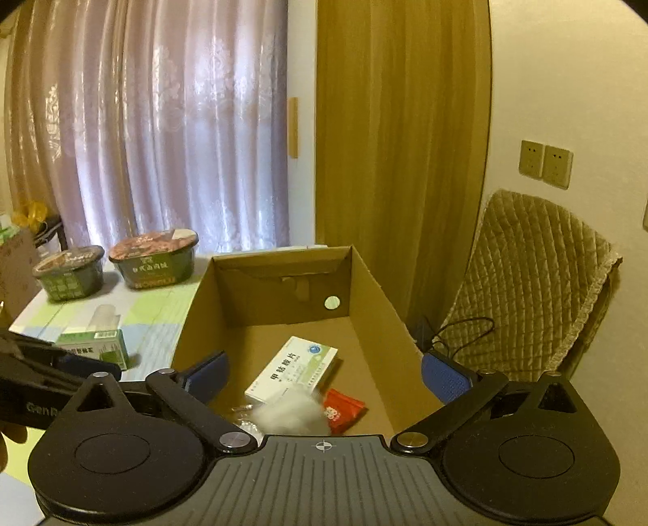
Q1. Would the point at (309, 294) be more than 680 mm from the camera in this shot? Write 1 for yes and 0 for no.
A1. 0

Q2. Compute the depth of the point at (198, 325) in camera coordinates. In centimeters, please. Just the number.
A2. 32.2

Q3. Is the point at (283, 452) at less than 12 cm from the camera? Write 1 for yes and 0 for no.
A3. 1

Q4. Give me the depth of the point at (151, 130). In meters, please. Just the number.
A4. 1.211

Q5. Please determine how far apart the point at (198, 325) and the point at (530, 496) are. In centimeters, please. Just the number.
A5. 33.8

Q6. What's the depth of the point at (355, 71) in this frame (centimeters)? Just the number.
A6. 58.0

